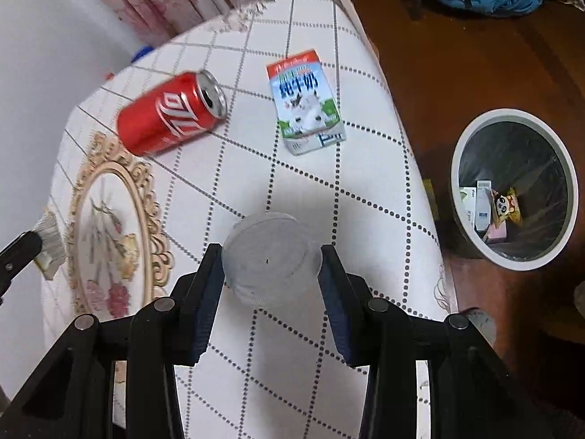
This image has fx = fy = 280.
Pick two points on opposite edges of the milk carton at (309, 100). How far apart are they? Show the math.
True size ≈ 4.7 cm
Edge pixels: (277, 112), (332, 93)
Size in the image = √((332 − 277)² + (112 − 93)²) = 58 px
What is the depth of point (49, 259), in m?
0.179
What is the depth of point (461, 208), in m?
0.305
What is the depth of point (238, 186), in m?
0.248
